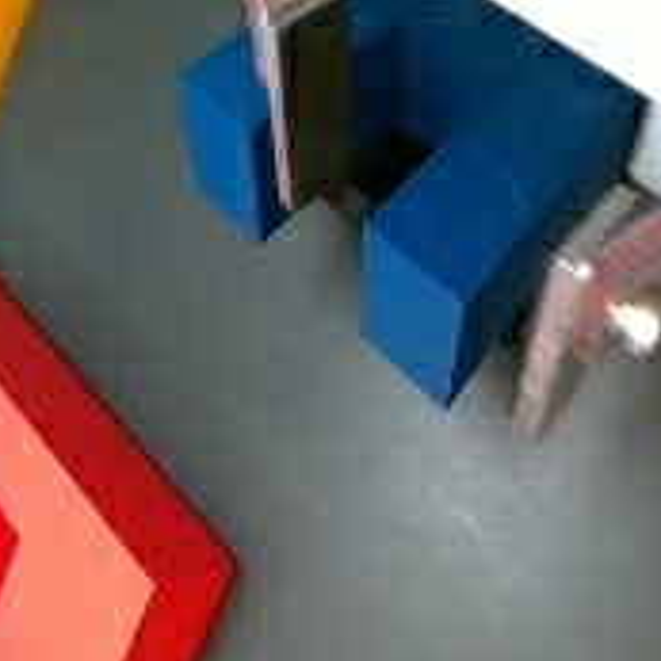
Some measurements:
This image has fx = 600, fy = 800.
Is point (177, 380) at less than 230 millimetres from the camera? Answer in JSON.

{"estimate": false}

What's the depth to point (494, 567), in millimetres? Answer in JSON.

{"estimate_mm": 212}

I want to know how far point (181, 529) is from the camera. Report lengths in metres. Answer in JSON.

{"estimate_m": 0.253}

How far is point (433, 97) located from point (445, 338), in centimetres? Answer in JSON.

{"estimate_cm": 8.2}

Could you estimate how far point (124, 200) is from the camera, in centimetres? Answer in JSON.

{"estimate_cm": 31.4}

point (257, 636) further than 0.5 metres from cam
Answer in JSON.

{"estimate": false}

